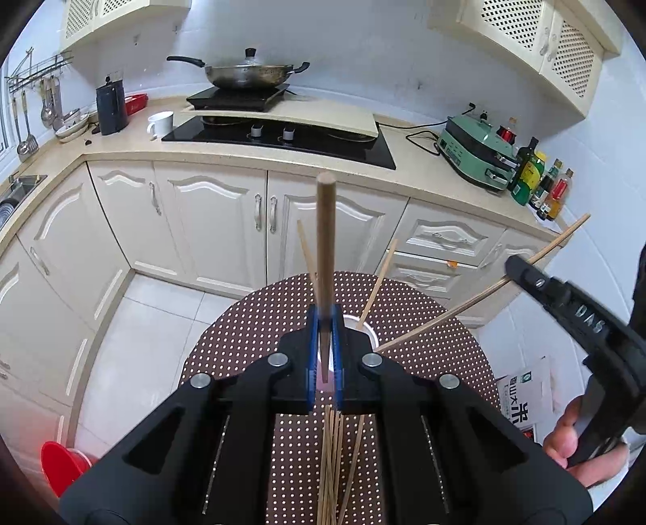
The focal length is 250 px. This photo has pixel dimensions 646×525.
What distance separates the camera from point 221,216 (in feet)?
2.483

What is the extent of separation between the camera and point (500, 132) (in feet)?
2.683

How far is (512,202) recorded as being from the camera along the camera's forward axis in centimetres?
74.0

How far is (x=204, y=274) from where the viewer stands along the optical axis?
3.294 feet

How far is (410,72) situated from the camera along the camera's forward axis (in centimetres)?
82.4

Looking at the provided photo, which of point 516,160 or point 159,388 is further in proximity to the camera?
point 159,388

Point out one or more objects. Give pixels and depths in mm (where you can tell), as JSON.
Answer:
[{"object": "green cooker", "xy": [479, 150], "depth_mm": 657}, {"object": "white cup", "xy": [365, 328]}, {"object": "black hob", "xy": [291, 138], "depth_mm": 663}, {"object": "red bucket", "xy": [61, 465]}, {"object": "wok", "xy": [250, 75], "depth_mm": 601}, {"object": "dotted round table", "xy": [424, 323]}]

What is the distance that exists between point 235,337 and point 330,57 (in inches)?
41.92

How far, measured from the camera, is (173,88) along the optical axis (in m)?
0.899

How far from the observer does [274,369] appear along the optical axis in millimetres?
71

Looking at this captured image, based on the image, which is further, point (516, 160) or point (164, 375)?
point (164, 375)

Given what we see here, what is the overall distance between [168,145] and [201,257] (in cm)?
47.5

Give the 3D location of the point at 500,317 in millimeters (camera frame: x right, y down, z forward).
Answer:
(946, 364, 1058)

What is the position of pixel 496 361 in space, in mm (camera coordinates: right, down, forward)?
(918, 594, 996)

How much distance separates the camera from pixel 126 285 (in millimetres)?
1007

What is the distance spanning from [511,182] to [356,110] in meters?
0.700

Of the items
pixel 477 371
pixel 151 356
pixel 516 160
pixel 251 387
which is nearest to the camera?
pixel 251 387

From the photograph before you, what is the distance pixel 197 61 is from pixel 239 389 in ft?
3.339
